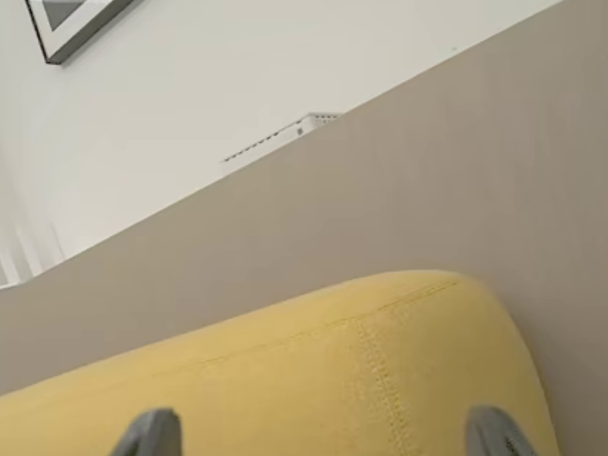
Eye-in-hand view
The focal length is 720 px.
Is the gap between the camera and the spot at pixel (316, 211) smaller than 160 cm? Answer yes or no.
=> yes
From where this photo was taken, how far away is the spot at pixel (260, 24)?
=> Estimated at 139.6 cm.
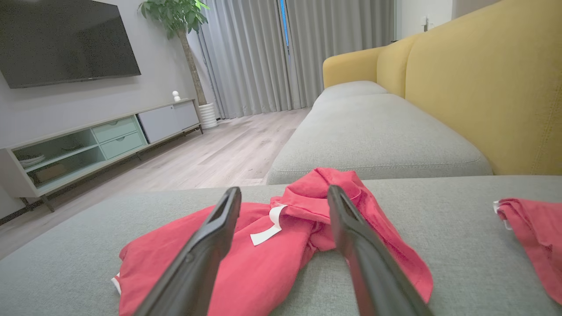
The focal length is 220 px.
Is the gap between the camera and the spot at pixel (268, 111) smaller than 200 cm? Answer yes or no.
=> no
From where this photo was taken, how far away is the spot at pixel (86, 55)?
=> Estimated at 190.1 cm.
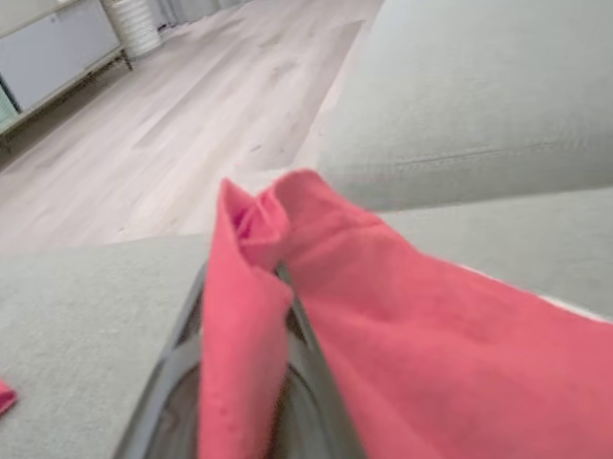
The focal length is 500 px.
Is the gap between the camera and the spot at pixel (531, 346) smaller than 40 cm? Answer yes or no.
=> yes
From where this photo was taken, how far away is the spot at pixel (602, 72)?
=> Estimated at 44.9 cm.
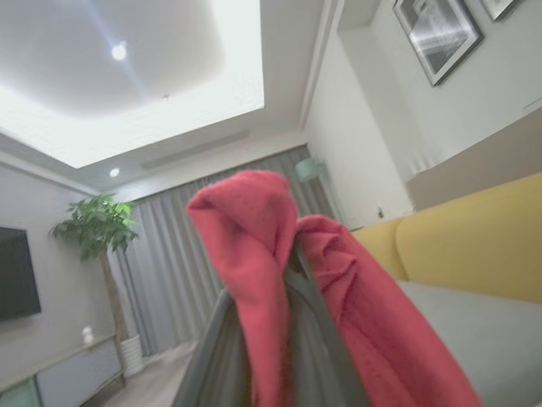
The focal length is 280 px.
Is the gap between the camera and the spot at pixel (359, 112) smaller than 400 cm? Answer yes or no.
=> yes
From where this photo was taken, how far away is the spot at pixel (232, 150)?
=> Estimated at 383.6 cm.
